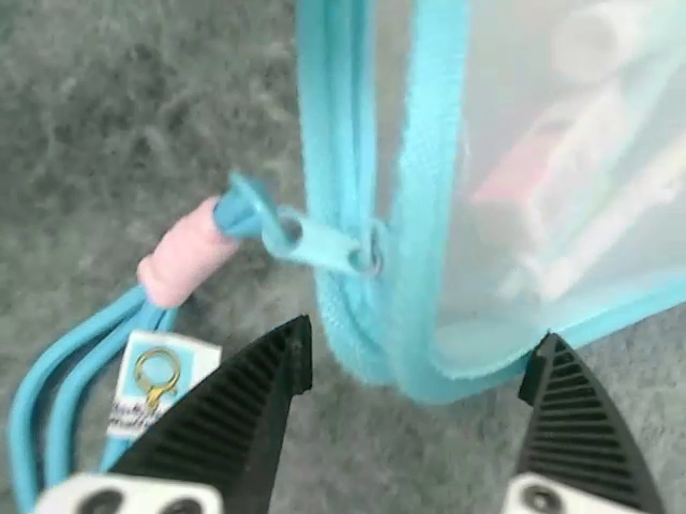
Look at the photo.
If I drew a straight line from point column 117, row 255 to point column 116, row 345, how long would it be, in inches? Answer in JSON. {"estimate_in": 1.1}
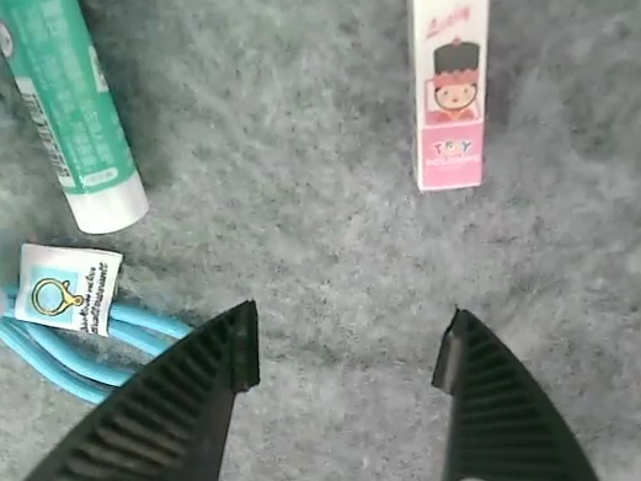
If I drew a straight line from point column 267, row 57 to point column 534, row 347, how long would it be, in inches? Answer in JSON. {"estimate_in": 5.0}
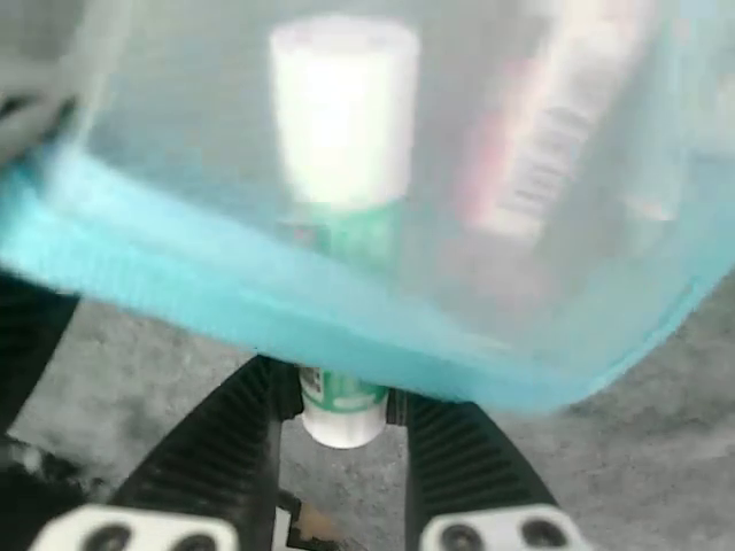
If I drew a straight line from point column 637, row 79 to point column 561, row 473, how long would it be, in inches? Answer in JSON. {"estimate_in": 6.2}
